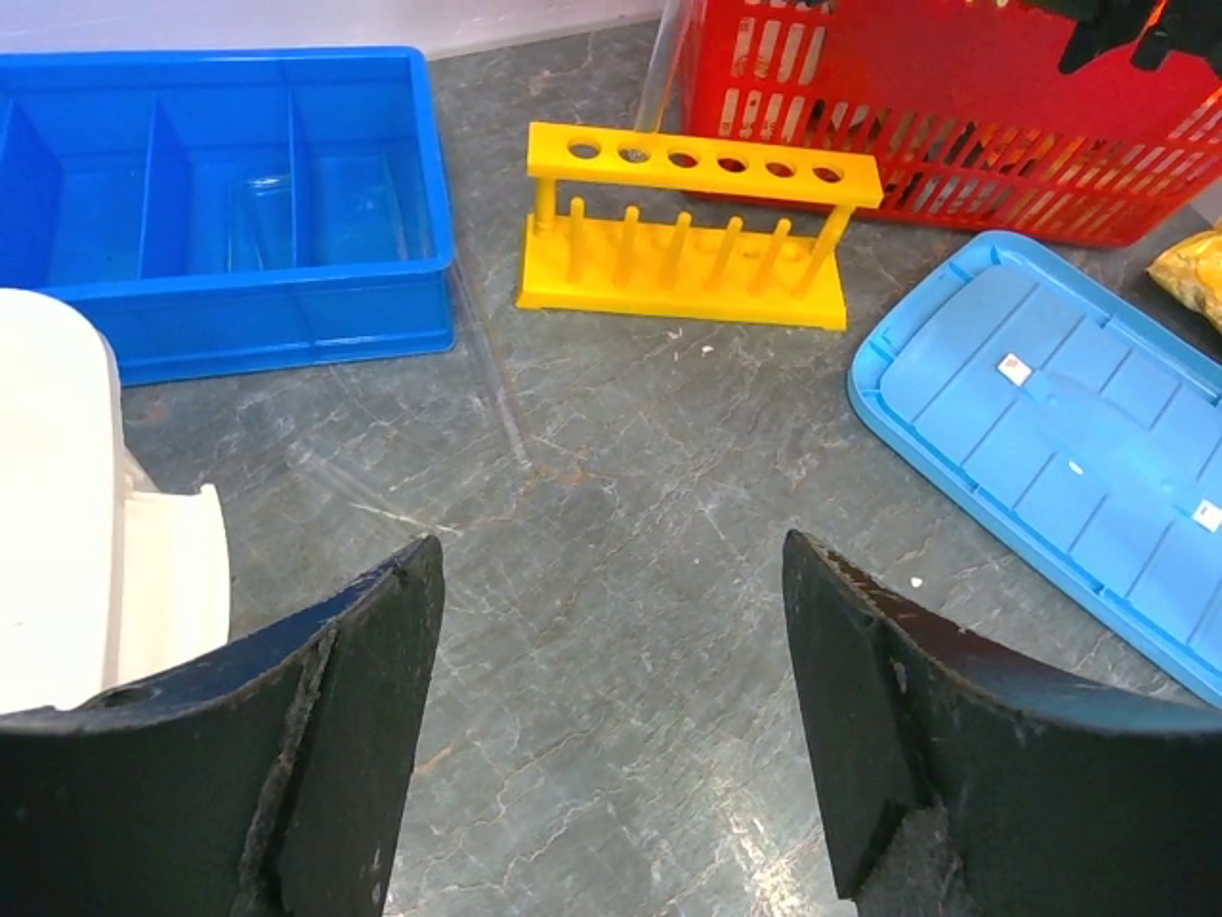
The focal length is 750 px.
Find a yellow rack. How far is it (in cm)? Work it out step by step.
Pixel: (625, 266)
Opposite edges: (531, 214), (839, 237)
Apparent size = sqrt((839 - 531)**2 + (237 - 214)**2) = 309 px
Actual size ~ 20.6 cm
Distance from the camera = focal length * actual size / apparent size = 750 * 20.6 / 309 = 50.0 cm
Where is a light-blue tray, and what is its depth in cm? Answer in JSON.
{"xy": [1083, 459], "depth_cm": 50.4}
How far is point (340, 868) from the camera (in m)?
0.094
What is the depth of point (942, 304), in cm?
55.4
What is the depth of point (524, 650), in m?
0.407
